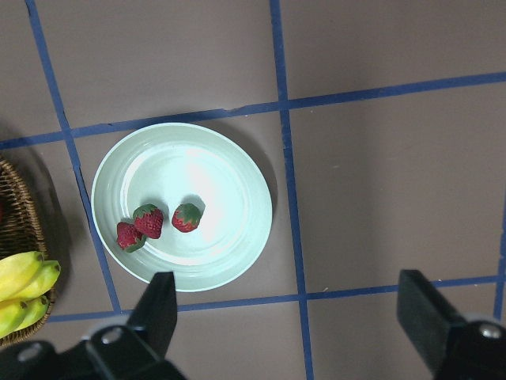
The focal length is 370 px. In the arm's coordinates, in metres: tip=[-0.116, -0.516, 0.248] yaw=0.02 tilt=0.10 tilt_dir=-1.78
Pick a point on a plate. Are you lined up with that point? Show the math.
Plate: at (166, 165)
Where the gripper would land: (280, 153)
Error right in the picture ≈ -0.124 m
Error up in the picture ≈ -0.012 m
Picture right, in the arm's axes = (cos(yaw), sin(yaw)) = (cos(0.02), sin(0.02)) = (1.000, 0.020)
Picture up, in the arm's axes = (-sin(yaw), cos(yaw)) = (-0.020, 1.000)
Move = error right · picture right + error up · picture up = -0.124 · (1.000, 0.020) + (-0.012) · (-0.020, 1.000) = (-0.124, -0.014) m
Goal = tip + move = (-0.116, -0.516) + (-0.124, -0.014) = (-0.240, -0.530) m
Length of the move = √((-0.124)² + (-0.014)²) = 0.125 m
Lined up (within 0.02 m)? 0.125 ≥ 0.02, so no
